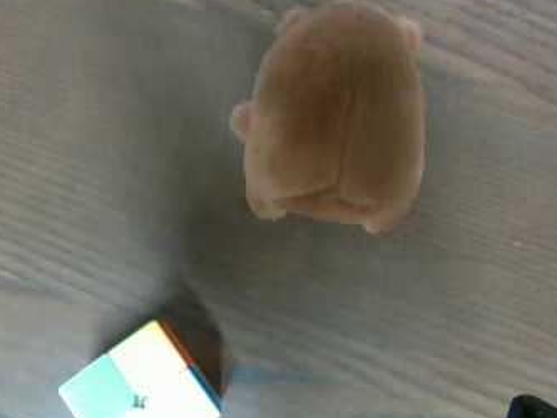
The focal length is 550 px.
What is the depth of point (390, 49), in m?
0.23
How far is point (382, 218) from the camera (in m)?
0.26
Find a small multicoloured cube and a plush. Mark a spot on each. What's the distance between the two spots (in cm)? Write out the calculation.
Small multicoloured cube: pixel (141, 398), depth ≈ 22.4 cm
Plush: pixel (327, 124), depth ≈ 22.7 cm
Difference across the image ≈ 13.7 cm
Depth difference = 22.7 - 22.4 = 0.3 cm
Distance = sqrt(difference across the image^2 + depth difference^2) = sqrt(13.7^2 + 0.3^2) = 13.7 cm
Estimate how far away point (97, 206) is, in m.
0.29
